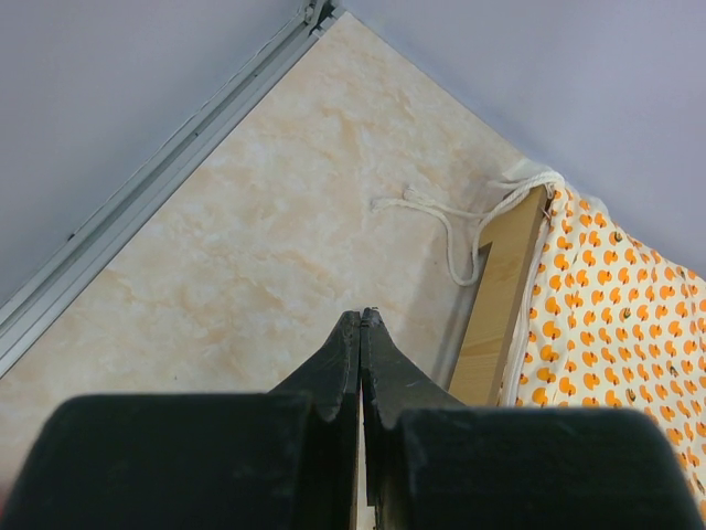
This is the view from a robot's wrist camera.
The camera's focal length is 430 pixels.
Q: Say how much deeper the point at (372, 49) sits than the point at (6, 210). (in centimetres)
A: Estimated 25.2 centimetres.
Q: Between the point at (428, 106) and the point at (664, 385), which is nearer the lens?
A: The point at (664, 385) is in front.
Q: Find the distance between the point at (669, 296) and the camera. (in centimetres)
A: Maybe 44.8 centimetres.
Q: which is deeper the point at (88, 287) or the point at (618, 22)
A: The point at (618, 22) is deeper.
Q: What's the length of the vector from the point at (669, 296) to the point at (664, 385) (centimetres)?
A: Best guess: 9.5 centimetres.
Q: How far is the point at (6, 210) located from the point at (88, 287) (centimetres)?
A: The distance is about 8.8 centimetres.
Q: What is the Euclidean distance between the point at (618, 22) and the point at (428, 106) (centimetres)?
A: 22.0 centimetres or so.
